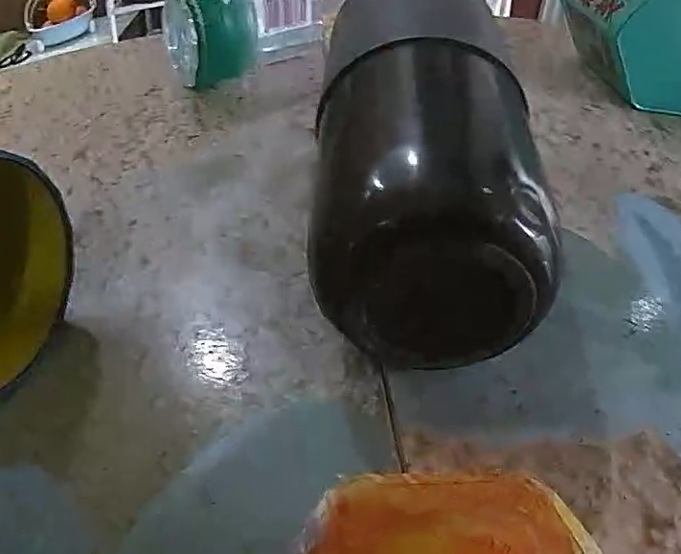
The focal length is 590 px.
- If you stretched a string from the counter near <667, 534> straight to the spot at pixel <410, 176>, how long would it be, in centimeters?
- around 11.3 cm
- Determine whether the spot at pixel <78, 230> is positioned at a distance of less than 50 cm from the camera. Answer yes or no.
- yes
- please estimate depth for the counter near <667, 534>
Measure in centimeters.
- around 12.5 cm
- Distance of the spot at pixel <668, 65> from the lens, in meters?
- around 0.290 m
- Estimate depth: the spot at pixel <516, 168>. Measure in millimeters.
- around 141 mm
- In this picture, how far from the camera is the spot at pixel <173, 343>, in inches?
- around 7.1 in
